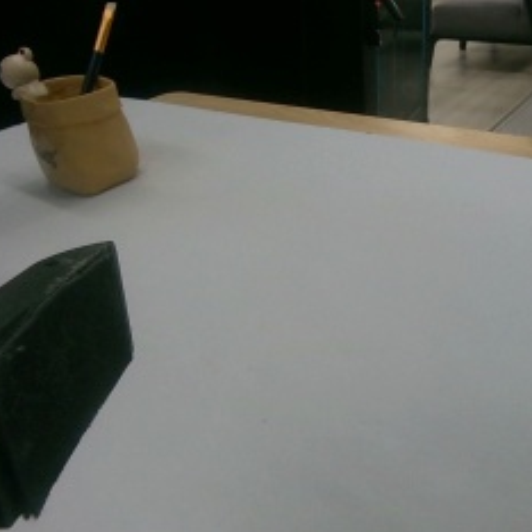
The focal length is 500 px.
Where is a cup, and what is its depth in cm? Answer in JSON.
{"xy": [82, 139], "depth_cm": 37.6}
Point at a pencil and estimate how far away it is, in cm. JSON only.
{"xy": [89, 82], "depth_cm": 40.0}
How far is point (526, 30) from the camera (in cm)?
304.6
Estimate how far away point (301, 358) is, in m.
0.234
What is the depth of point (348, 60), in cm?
152.8
